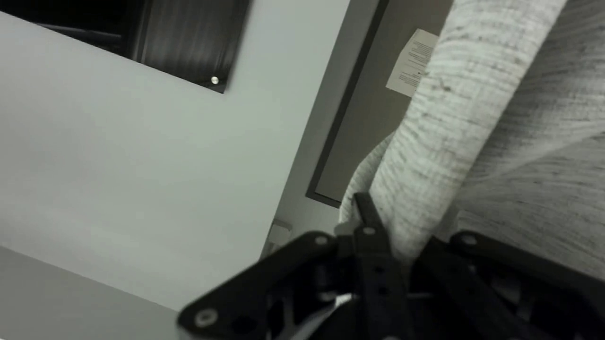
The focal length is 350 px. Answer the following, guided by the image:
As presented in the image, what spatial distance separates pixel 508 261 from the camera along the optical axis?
10.7cm

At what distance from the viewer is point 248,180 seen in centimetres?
133.8

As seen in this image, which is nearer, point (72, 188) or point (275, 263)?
point (275, 263)

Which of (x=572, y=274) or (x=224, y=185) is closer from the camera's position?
(x=572, y=274)

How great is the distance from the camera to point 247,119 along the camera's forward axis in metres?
1.295

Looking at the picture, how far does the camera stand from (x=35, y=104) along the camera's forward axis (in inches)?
51.66

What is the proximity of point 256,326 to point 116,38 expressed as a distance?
1.436m

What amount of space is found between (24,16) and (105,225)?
814 mm

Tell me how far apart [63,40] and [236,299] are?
59.88 inches

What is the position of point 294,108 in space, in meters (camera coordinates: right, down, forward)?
(-0.035, -0.234, 1.297)

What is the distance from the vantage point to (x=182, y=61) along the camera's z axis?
126.4 centimetres

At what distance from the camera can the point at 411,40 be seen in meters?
1.380

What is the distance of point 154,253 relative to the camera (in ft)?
4.675

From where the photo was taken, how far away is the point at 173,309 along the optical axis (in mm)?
1487

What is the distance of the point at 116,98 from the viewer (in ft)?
4.230

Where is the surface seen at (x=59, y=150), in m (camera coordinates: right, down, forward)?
(-0.953, -0.079, 1.351)

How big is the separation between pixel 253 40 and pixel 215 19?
154 mm

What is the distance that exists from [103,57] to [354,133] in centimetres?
100.6

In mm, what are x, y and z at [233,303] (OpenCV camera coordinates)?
(-19, 35, 91)

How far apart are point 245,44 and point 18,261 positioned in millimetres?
1308
